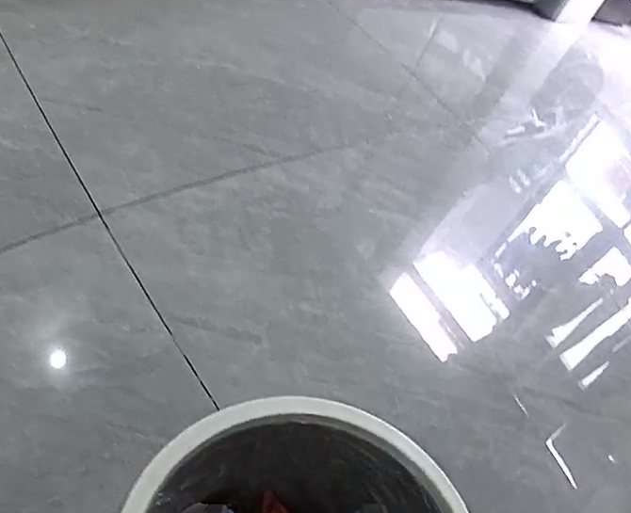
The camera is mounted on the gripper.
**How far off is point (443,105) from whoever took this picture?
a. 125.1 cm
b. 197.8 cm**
a

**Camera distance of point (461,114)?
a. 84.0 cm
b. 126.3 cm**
b

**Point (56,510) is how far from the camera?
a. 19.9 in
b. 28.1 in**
a

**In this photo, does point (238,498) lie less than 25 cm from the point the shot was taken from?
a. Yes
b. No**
b

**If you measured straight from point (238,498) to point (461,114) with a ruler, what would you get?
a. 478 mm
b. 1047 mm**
b

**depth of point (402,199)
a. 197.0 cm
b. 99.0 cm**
b

